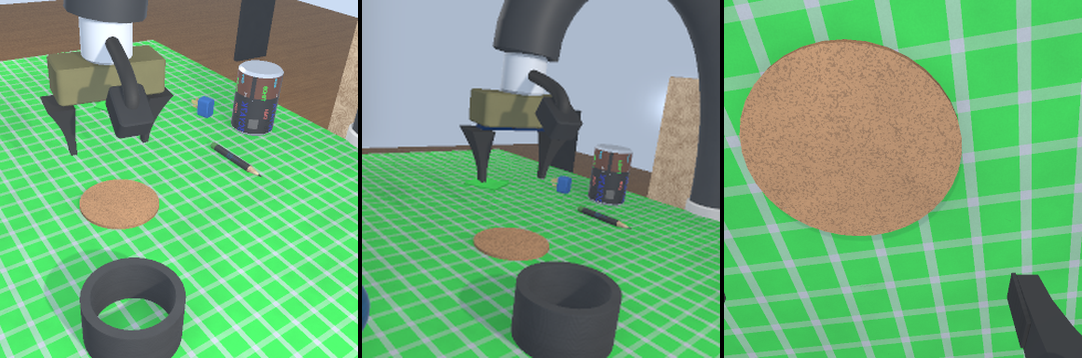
### Can you see whether the spot at pixel (999, 337) or the coaster near (851, 137) is farther from the camera?
Options: the coaster near (851, 137) | the spot at pixel (999, 337)
the spot at pixel (999, 337)

### Can you see whether the spot at pixel (833, 184) or the spot at pixel (843, 309) is farther from the camera?
Options: the spot at pixel (833, 184) | the spot at pixel (843, 309)
the spot at pixel (843, 309)

### Can you see whether the spot at pixel (872, 265) or the spot at pixel (741, 62) is farther from the camera?
Options: the spot at pixel (741, 62) | the spot at pixel (872, 265)
the spot at pixel (872, 265)

### Can you see whether the spot at pixel (974, 115) or the spot at pixel (771, 304) is farther from the camera?
Options: the spot at pixel (974, 115) | the spot at pixel (771, 304)
the spot at pixel (771, 304)

### So how far is the spot at pixel (771, 304) from the coaster near (851, 137)?
Options: 0.296 m | 0.651 m | 0.061 m | 0.134 m
0.134 m

### How far does the spot at pixel (999, 337) sit from the spot at pixel (741, 62)?
Options: 0.230 m | 0.144 m | 0.090 m
0.230 m

